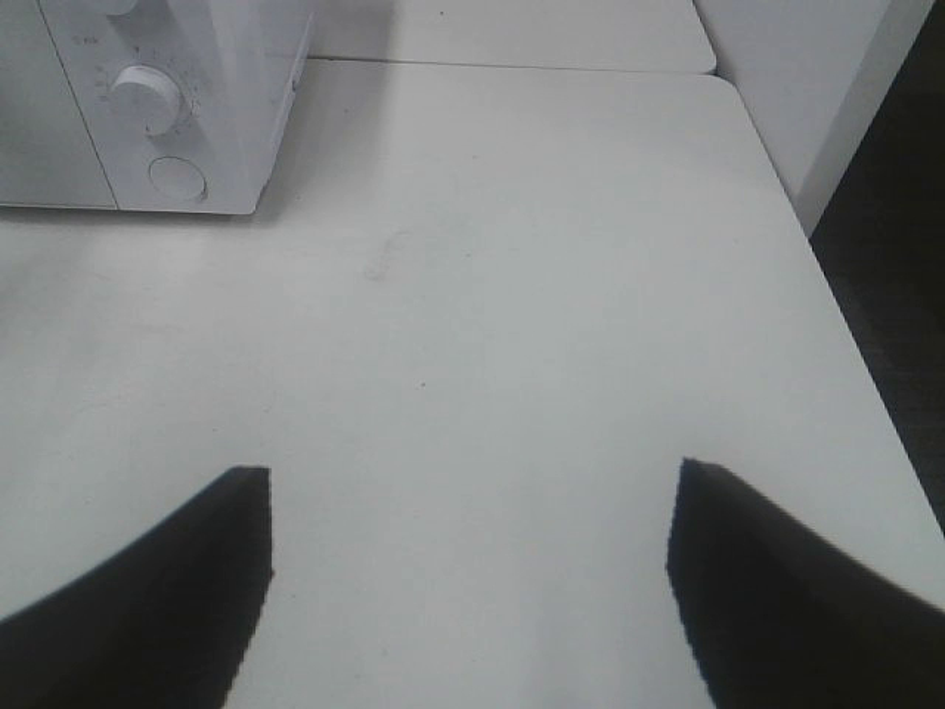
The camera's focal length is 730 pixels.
Which way, left or right, should the robot turn its wrist to bring the microwave at (142,104) to the middle of the picture?
A) left B) right
A
If you read the photo like a line of Hebrew text, does the microwave at (142,104) come after or before the middle?
A) before B) after
B
